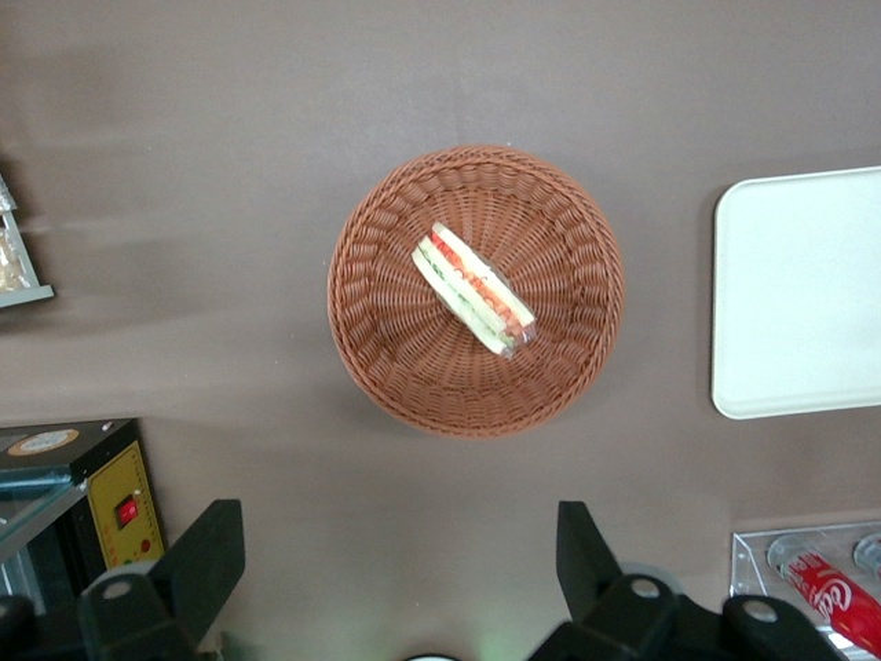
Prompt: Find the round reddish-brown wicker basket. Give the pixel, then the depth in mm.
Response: (399, 358), 590 millimetres

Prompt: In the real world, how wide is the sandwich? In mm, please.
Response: 53 millimetres

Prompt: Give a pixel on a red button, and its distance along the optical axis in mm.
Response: (125, 508), 575 millimetres

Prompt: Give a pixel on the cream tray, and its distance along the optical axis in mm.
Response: (799, 289), 584 millimetres

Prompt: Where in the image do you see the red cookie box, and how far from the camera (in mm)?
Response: This photo doesn't show any red cookie box.

